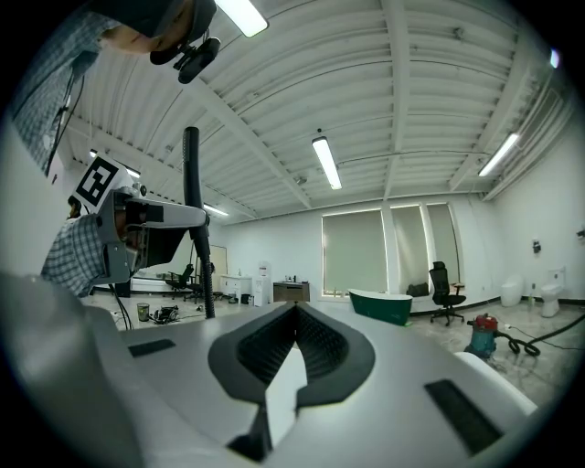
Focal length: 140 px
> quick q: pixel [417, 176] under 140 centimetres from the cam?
no
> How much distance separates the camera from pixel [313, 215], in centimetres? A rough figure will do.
395 centimetres.
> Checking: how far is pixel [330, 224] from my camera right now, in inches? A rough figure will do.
149 inches, roughly.
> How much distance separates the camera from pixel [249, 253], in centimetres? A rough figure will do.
451 centimetres from the camera.
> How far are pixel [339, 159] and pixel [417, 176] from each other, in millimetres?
The distance is about 1910 millimetres.
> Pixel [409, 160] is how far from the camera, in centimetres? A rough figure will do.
Depth: 194 centimetres.
